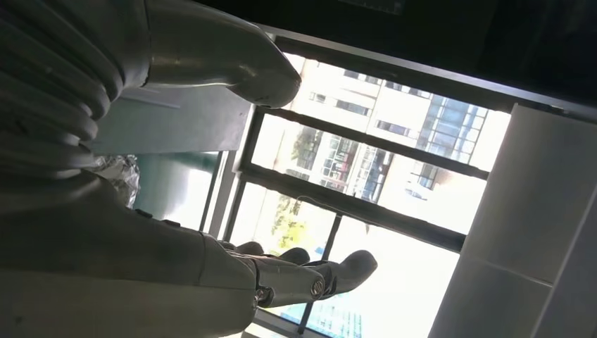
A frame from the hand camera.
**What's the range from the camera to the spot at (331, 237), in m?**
~1.857 m

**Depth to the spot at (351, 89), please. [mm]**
~1767 mm

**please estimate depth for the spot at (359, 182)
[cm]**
~178.5 cm

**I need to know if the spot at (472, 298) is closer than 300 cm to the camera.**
Yes

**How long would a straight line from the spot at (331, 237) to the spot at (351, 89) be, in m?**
~0.892 m

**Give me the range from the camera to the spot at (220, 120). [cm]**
~62.5 cm

